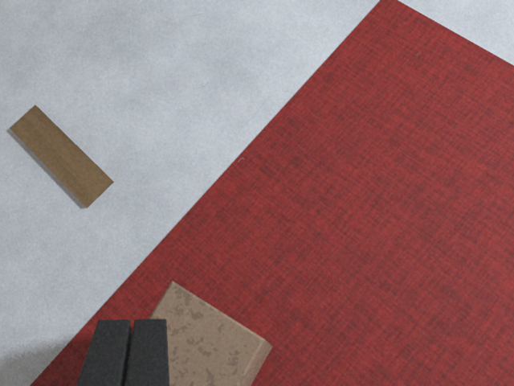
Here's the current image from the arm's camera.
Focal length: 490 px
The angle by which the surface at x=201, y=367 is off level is 0°.
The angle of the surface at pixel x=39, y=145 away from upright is 90°.
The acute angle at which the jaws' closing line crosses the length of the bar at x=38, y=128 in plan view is 46°.
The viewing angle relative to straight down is 19°.
